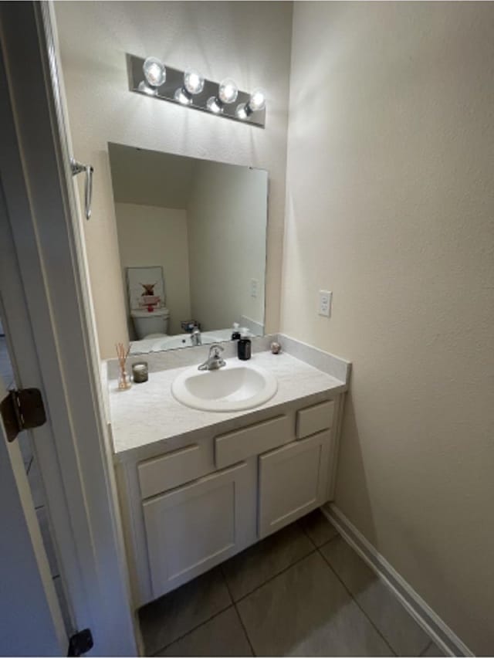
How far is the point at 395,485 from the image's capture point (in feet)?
3.47

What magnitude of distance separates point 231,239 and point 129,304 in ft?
1.99

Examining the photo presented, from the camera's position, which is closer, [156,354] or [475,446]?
[475,446]

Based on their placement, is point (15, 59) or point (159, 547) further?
point (159, 547)

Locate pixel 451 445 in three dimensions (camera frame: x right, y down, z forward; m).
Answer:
(0.65, 0.37, 0.87)

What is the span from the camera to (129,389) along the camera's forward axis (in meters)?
1.14

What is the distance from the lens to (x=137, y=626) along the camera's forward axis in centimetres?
97

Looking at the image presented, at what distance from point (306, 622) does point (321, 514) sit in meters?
0.47

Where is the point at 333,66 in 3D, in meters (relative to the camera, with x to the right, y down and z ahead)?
(0.35, -1.05, 1.09)

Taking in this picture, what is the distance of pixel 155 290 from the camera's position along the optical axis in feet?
4.23

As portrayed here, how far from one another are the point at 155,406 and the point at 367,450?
90 cm

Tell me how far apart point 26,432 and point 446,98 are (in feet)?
4.31

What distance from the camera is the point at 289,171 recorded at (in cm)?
138

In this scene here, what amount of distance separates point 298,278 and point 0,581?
1.37 metres

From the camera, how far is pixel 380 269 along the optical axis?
1.01 meters

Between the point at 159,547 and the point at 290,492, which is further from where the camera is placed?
the point at 290,492

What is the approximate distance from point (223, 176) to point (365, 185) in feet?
2.15

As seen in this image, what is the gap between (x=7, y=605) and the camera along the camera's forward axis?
0.54 m

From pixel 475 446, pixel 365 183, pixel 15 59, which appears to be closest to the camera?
pixel 15 59

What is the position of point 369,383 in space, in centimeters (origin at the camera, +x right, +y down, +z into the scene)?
(50, 22, 111)

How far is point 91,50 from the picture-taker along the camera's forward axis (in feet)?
3.15

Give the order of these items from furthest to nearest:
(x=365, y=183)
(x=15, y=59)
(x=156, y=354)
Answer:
(x=156, y=354) → (x=365, y=183) → (x=15, y=59)

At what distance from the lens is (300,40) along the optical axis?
1230 mm
